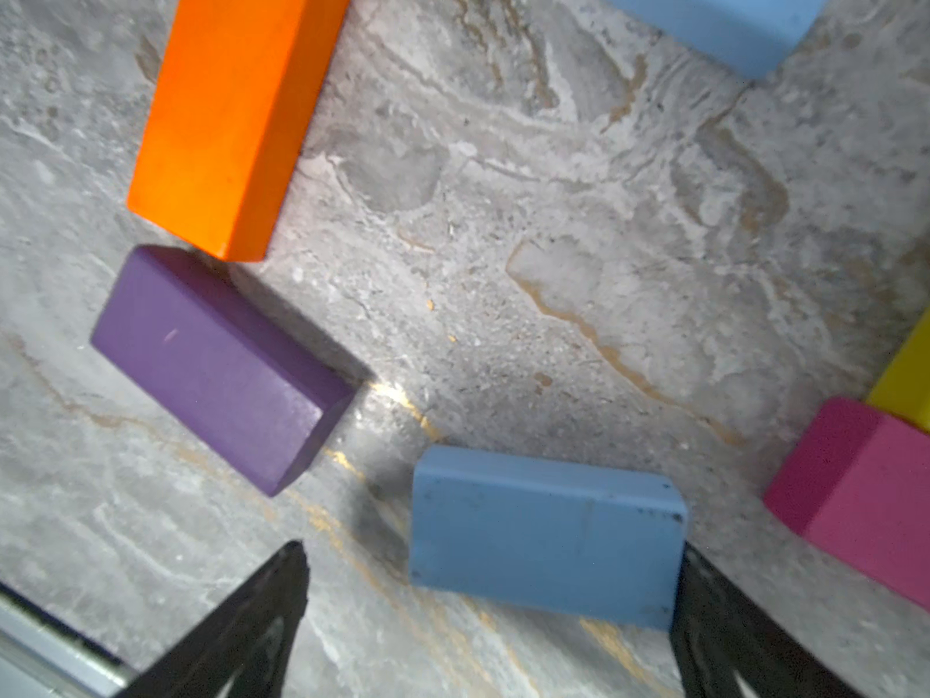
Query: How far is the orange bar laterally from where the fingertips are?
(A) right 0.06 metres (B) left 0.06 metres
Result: (B)
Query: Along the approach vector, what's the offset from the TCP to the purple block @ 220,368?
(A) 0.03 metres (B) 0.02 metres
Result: (B)
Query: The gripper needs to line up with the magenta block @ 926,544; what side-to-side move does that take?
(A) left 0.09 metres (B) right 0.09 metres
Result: (B)
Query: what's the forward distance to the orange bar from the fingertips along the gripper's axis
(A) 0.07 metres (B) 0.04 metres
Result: (B)
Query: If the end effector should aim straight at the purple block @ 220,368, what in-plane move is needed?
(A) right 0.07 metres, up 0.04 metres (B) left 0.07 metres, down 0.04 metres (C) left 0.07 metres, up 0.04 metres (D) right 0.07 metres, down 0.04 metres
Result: (C)
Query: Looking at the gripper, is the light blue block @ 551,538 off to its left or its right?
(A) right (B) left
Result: (A)
